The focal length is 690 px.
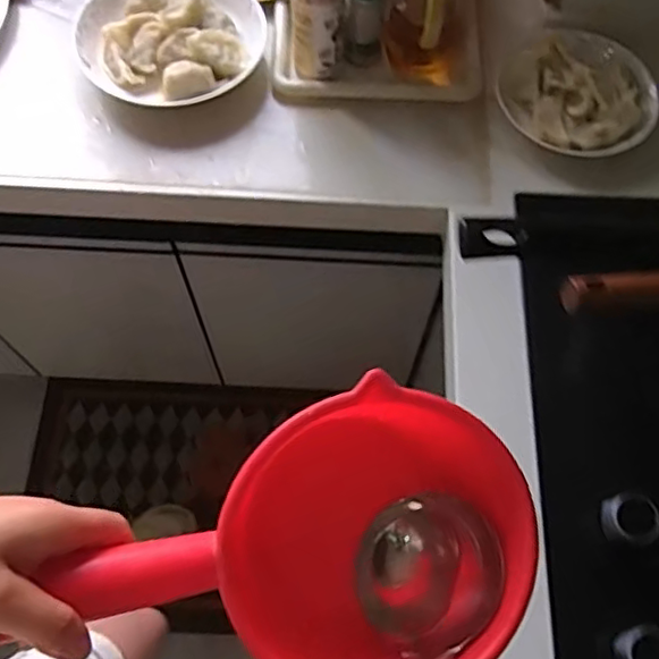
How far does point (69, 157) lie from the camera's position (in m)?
0.75

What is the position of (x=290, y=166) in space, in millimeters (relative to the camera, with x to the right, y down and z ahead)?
(-41, -176, 750)

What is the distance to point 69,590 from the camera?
12.52 inches

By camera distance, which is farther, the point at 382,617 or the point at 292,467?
the point at 292,467

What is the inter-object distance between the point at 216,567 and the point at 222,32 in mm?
611

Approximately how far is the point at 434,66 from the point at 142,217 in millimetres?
371

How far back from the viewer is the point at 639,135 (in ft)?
2.38

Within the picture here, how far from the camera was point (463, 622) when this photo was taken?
39.8cm

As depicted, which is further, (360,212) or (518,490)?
(360,212)

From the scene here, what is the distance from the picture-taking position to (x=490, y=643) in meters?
0.37

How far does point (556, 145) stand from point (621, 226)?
0.11 metres

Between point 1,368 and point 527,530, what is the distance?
1.31m

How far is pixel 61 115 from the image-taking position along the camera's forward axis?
770 millimetres

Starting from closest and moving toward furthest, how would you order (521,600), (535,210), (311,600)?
(521,600) < (311,600) < (535,210)

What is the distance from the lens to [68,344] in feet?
4.18

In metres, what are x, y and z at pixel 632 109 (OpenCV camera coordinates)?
(0.322, -0.234, 0.730)

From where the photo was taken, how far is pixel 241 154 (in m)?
0.76

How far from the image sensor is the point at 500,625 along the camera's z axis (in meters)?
0.38

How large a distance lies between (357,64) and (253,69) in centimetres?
11.8

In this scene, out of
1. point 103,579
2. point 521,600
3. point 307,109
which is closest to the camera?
point 103,579

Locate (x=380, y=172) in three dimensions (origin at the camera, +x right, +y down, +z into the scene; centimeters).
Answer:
(5.4, -16.5, 72.8)

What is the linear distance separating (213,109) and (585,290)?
49.0 centimetres

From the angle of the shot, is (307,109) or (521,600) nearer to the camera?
(521,600)
